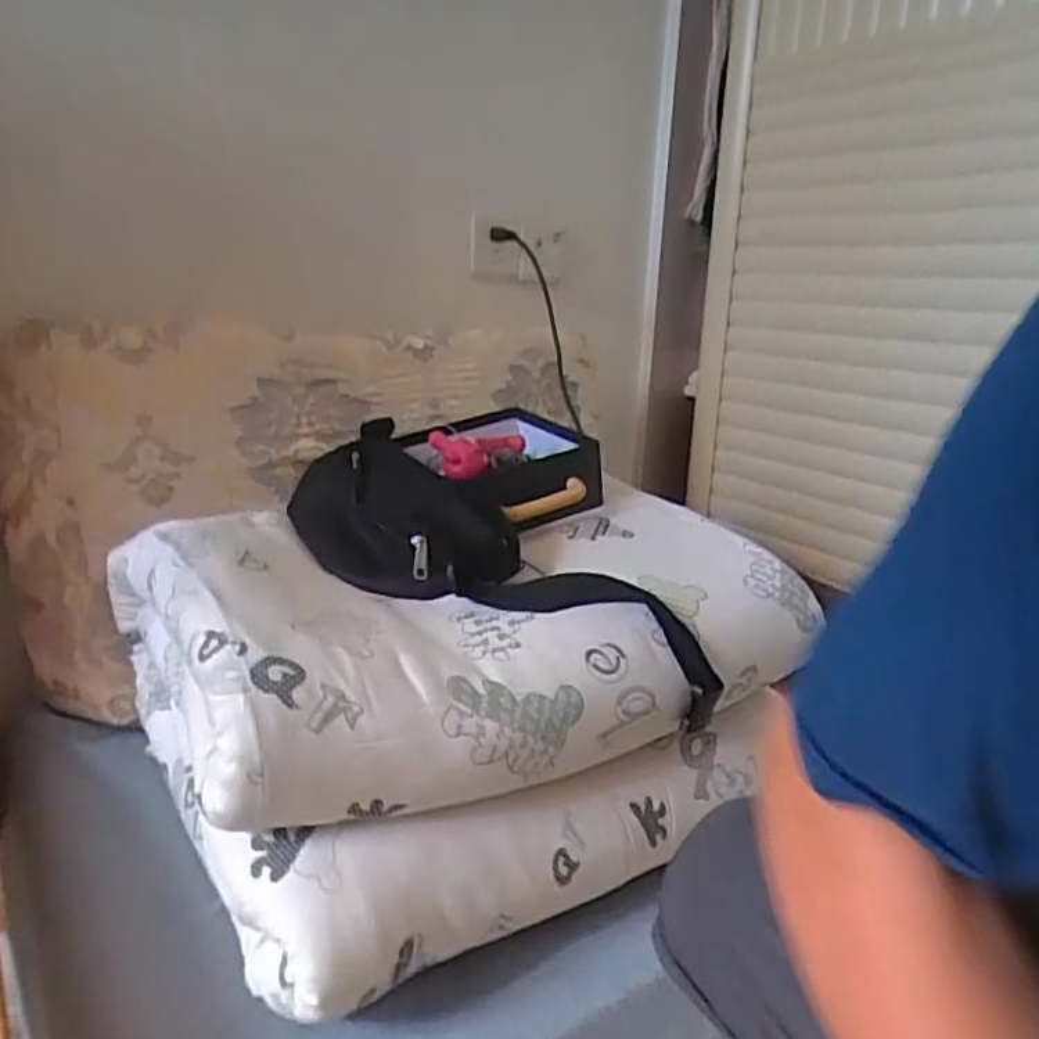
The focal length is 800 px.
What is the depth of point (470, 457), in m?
0.82
